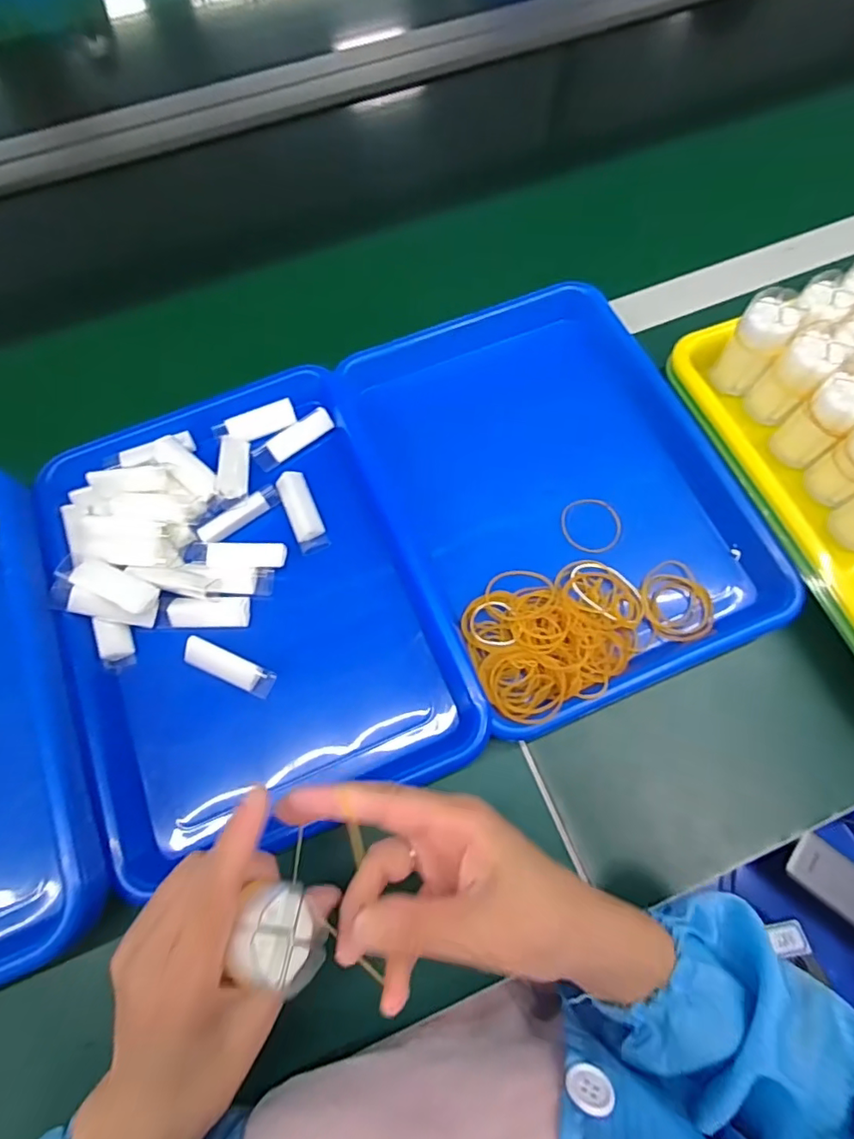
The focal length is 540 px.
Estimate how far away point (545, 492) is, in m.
0.397
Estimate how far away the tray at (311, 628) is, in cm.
39.9
